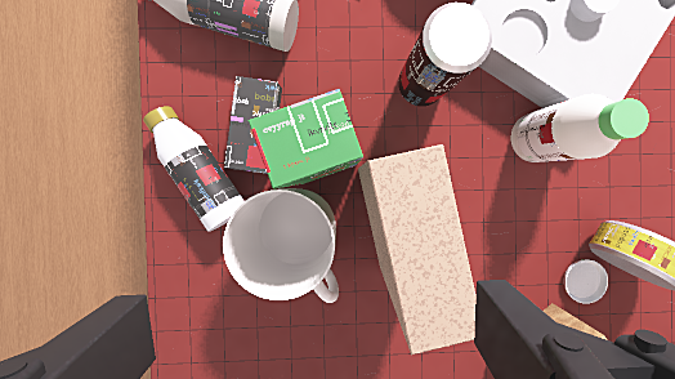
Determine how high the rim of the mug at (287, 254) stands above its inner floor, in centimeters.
9.8
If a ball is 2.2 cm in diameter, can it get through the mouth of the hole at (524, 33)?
yes
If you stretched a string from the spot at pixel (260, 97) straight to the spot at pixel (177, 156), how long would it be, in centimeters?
10.0
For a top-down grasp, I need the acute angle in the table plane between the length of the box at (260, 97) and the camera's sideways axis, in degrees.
82
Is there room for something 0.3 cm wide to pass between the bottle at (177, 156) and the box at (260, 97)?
yes
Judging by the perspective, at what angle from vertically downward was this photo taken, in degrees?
3
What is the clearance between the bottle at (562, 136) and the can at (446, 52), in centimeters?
9.0
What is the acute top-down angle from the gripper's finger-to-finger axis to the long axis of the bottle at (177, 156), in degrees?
59
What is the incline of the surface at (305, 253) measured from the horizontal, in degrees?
1
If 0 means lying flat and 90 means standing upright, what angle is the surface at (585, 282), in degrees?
0
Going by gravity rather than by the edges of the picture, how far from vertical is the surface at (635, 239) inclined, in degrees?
38
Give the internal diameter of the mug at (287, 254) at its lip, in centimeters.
8.7
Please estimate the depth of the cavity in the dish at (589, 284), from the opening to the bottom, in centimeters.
0.7
